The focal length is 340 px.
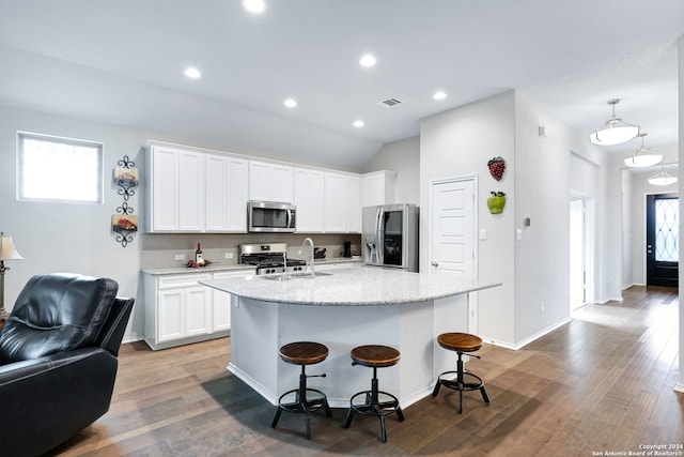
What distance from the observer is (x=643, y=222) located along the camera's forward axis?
8.61 metres

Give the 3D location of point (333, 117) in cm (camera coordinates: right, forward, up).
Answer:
(-12, 505, 163)

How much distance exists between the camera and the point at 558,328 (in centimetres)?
492

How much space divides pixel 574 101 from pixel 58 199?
21.1 feet

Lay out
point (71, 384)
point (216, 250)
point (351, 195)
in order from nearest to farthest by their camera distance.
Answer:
1. point (71, 384)
2. point (216, 250)
3. point (351, 195)

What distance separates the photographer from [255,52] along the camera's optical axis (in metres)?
3.22

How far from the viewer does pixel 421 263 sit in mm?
5082

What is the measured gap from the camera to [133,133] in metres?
4.43

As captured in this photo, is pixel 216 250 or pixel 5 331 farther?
pixel 216 250

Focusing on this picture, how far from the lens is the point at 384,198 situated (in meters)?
6.09

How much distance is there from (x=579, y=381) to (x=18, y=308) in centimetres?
464

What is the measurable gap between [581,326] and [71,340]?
19.6 ft

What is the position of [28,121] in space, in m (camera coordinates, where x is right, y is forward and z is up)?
(-3.47, 3.80, 1.18)

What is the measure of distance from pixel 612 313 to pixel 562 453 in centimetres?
499

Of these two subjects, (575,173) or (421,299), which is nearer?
(421,299)

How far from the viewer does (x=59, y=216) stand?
3.97 meters

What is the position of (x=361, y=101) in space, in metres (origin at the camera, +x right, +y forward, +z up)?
(0.26, 4.44, 1.64)

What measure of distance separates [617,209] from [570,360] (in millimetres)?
4720

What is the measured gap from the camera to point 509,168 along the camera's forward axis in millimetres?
4078

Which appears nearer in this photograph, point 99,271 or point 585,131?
point 99,271

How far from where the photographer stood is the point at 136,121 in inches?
171

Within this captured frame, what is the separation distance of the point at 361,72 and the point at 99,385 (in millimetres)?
3487

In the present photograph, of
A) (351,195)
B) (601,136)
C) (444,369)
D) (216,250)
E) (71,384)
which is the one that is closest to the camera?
(71,384)
